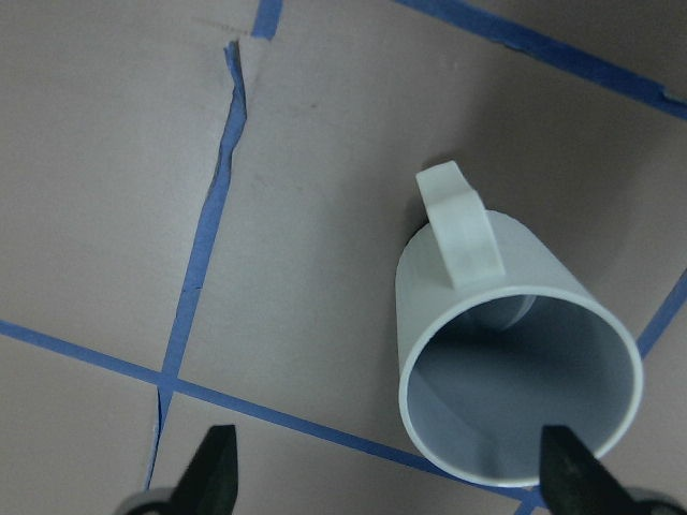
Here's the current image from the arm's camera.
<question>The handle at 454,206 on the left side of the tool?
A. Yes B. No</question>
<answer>B. No</answer>
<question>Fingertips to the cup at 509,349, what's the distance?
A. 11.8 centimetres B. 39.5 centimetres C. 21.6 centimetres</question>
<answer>A. 11.8 centimetres</answer>
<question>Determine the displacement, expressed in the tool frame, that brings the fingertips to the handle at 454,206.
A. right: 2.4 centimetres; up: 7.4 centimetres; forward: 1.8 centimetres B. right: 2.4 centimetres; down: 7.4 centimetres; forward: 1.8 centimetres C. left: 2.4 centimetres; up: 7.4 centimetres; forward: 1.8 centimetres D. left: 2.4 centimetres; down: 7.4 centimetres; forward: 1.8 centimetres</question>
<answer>A. right: 2.4 centimetres; up: 7.4 centimetres; forward: 1.8 centimetres</answer>
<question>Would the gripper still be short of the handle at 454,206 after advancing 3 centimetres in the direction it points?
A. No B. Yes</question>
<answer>A. No</answer>
